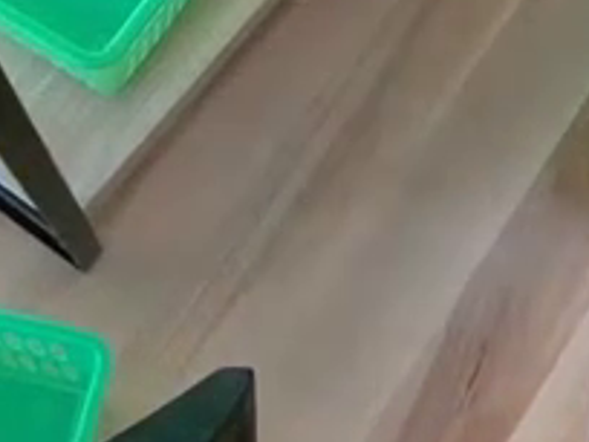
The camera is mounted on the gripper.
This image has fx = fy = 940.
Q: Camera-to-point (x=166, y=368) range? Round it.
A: 33 centimetres.
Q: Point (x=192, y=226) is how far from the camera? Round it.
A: 35 centimetres.
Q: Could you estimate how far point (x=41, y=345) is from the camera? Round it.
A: 29 centimetres.
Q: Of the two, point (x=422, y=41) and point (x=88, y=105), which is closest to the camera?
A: Point (x=88, y=105).
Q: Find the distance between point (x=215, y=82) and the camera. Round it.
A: 37 centimetres.
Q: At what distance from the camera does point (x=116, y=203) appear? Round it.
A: 35 centimetres.
